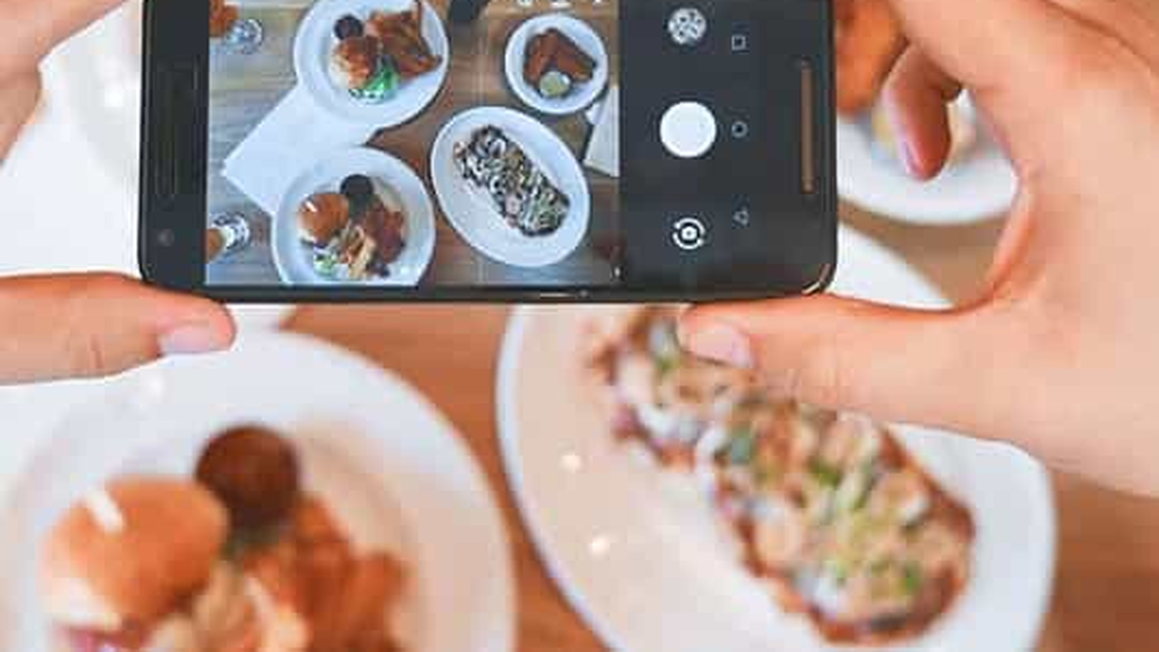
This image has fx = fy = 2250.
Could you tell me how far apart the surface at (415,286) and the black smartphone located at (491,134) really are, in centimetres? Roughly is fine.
About 4 centimetres apart.
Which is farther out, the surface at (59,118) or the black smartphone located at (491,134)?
The surface at (59,118), by depth.
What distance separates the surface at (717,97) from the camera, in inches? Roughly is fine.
19 inches or so.
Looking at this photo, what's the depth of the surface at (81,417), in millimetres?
Its depth is about 598 millimetres.
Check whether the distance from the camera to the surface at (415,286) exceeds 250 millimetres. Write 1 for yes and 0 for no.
1
